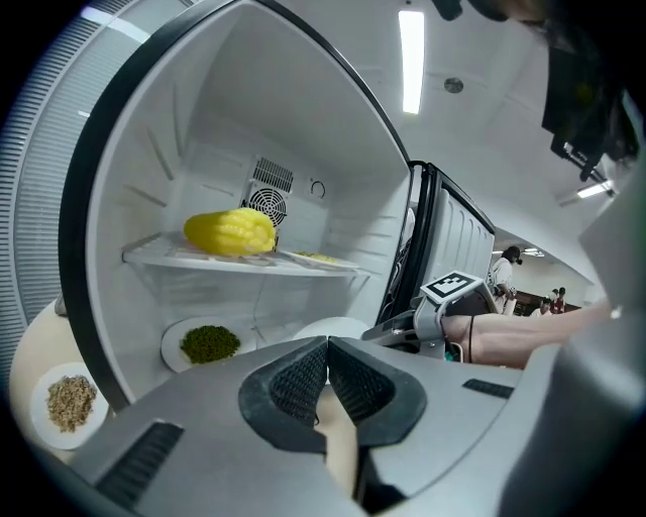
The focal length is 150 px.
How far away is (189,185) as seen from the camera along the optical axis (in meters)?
0.188

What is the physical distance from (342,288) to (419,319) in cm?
22.1

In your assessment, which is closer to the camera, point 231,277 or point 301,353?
point 301,353

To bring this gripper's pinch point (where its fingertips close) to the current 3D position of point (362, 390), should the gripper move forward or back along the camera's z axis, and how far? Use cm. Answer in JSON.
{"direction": "back", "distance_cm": 4.3}

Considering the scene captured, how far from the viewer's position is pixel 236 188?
0.805 feet

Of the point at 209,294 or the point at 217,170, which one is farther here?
the point at 209,294

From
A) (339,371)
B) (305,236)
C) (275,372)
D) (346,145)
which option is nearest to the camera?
(275,372)

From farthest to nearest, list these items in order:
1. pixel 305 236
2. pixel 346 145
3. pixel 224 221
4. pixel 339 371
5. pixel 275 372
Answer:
pixel 305 236 > pixel 346 145 > pixel 224 221 > pixel 339 371 > pixel 275 372

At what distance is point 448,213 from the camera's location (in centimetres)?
28.3

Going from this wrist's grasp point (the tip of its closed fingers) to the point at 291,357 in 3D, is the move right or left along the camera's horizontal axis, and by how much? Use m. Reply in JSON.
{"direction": "left", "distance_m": 0.026}

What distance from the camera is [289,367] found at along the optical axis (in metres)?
0.067

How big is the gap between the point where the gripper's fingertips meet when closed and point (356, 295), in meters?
0.234

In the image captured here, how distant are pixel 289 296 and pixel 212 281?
0.188 meters

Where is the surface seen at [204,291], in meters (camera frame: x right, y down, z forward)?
(-0.225, 0.060, 0.241)

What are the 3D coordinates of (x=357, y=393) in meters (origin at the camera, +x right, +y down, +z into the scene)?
(0.019, 0.077, 0.070)

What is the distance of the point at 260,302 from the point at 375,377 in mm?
321

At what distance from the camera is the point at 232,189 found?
0.241 meters

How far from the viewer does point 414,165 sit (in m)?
0.266

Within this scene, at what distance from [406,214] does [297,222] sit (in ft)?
0.798

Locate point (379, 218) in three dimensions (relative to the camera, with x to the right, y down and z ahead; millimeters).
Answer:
(119, -88, 313)

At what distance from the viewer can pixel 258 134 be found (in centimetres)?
23.0

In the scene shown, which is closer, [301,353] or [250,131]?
[301,353]

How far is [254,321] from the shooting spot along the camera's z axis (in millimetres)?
314

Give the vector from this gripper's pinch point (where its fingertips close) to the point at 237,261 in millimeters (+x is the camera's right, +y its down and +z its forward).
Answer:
(-92, -52, 27)

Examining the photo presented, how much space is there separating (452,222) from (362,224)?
0.218 meters

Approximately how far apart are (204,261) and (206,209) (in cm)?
17.5

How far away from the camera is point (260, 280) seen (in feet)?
1.058
